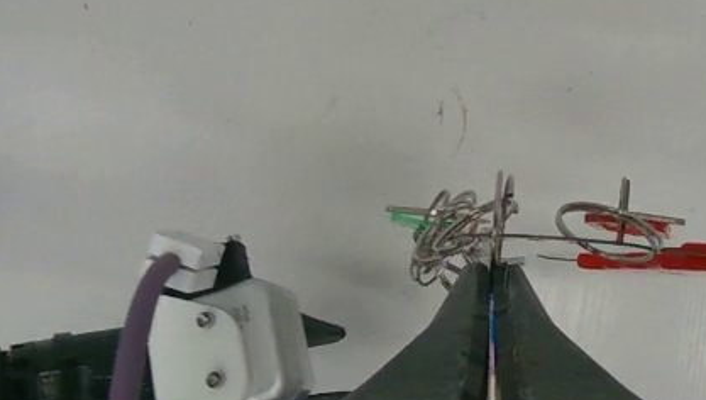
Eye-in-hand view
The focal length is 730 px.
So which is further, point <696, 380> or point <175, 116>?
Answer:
Point <175, 116>.
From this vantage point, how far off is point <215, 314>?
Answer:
26.8 centimeters.
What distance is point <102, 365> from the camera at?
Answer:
31.7 centimeters.
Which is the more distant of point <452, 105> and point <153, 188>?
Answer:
Point <153, 188>.
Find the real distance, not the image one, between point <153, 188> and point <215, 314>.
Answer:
31.6 centimeters.
